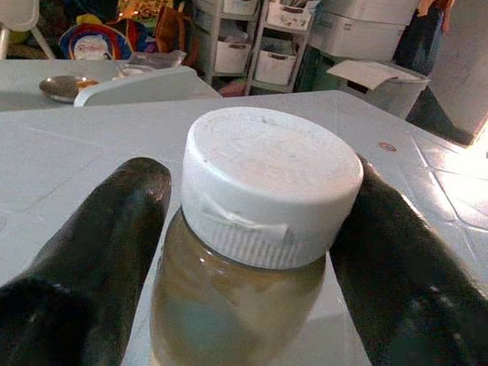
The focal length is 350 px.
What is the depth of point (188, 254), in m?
0.076
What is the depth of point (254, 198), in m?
0.061
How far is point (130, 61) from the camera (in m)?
1.285
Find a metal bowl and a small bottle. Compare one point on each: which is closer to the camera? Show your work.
Metal bowl: at (60, 88), depth: about 103.4 cm
Small bottle: at (270, 181), depth: about 6.3 cm
Depths: 6.3 < 103.4
Answer: small bottle
